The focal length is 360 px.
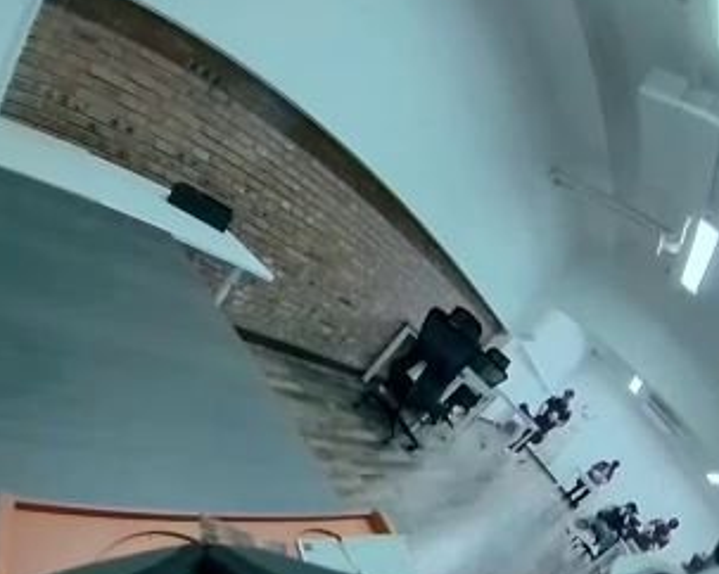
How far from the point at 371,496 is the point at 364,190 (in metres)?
1.82

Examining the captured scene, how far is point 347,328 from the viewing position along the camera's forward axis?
3.00 metres

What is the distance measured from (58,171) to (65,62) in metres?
0.85

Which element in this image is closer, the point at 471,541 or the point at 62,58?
the point at 62,58

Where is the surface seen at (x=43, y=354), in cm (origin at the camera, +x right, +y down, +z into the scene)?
(-25.8, 4.6, 21.8)

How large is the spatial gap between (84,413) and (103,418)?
0.02 metres

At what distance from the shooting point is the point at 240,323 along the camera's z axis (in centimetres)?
230.2

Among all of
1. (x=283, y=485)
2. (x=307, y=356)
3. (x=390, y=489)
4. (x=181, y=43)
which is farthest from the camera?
(x=307, y=356)

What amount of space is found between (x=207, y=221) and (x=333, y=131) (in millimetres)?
994

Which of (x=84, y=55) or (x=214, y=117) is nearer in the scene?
(x=84, y=55)

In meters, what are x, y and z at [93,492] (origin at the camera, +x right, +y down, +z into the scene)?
(-0.160, 0.129, 0.158)

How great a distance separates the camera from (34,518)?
7.3cm

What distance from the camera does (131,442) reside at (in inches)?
8.54

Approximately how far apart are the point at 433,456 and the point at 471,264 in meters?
1.67

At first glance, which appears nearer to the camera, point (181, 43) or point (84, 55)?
point (84, 55)

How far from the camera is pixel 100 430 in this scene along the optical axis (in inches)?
7.97

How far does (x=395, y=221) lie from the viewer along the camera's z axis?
2714 millimetres

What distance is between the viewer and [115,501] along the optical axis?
16.5cm

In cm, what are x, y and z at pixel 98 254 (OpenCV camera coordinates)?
(-38.2, -6.9, 45.5)

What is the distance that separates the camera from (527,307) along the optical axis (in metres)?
4.66

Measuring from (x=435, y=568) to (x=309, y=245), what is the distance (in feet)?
6.64

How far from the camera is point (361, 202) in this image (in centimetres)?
244.7

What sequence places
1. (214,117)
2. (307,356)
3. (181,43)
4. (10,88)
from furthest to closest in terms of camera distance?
1. (307,356)
2. (214,117)
3. (181,43)
4. (10,88)
